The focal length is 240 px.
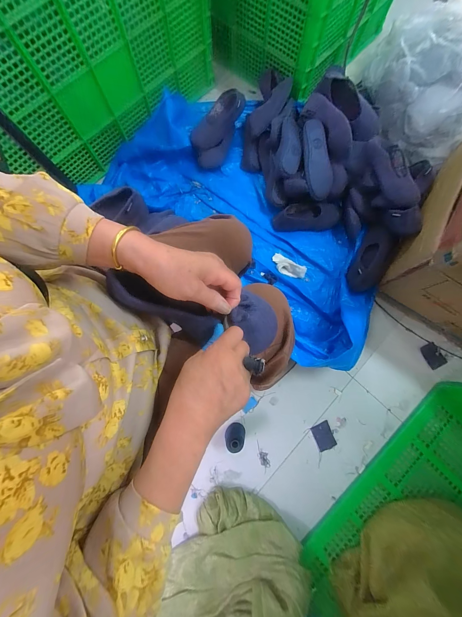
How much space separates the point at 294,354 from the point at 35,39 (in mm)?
1028

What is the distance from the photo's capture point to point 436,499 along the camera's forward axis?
0.720 m

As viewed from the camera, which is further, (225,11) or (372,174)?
(225,11)

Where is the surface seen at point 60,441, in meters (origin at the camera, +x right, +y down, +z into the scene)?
(-0.131, 0.102, 0.182)

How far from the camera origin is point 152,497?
22.8cm

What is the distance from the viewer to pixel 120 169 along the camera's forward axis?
974mm

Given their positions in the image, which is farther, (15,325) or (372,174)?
(372,174)

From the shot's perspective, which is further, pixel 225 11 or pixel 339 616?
pixel 225 11

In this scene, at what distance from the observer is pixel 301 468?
0.769 metres

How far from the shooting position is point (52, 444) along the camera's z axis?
176 mm

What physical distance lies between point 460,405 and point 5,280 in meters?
1.111

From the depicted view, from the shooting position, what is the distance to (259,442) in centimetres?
77.2

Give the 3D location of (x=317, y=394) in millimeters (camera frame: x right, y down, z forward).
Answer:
(296, 294, 805)

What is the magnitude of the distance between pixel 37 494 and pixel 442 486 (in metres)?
1.064

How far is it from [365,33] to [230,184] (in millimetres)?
918

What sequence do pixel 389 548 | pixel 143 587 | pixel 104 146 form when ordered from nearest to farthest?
pixel 143 587 < pixel 389 548 < pixel 104 146

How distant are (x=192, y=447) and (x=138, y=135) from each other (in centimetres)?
113.5

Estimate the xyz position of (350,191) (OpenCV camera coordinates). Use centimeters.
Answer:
(42.7, -41.6, 84.4)

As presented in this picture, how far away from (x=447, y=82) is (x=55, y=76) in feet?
4.223

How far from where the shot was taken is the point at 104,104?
0.800 meters

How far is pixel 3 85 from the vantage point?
60.4 cm

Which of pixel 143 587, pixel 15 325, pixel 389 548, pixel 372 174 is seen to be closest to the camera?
pixel 15 325

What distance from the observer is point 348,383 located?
0.809 meters
